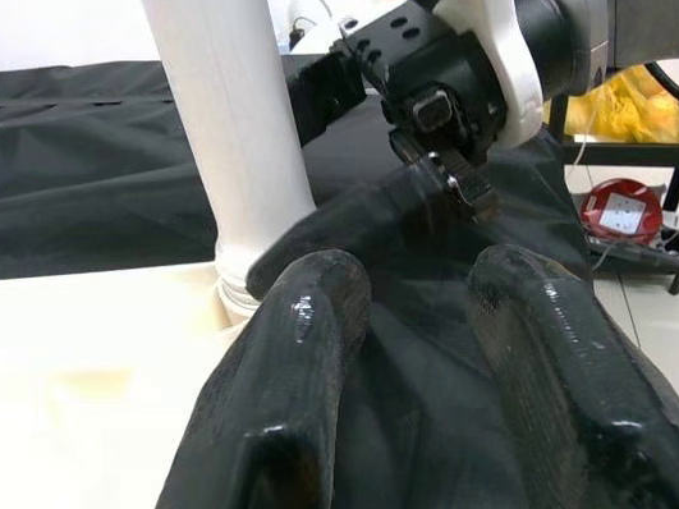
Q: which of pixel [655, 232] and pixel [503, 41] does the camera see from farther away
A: pixel [655, 232]
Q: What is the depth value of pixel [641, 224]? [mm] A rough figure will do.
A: ~1005 mm
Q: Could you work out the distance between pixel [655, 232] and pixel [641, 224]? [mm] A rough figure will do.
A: ~30 mm
